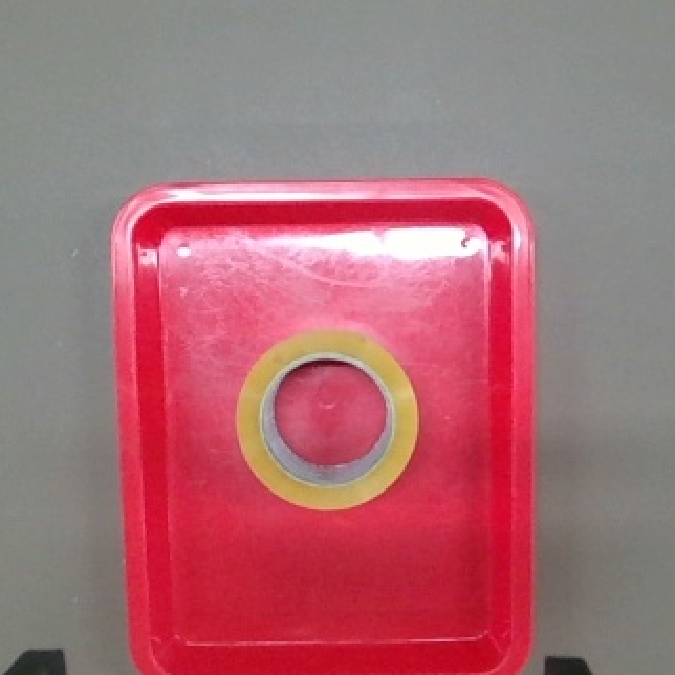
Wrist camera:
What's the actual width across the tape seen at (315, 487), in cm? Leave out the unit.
11.1
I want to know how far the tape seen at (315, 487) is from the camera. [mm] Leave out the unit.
499
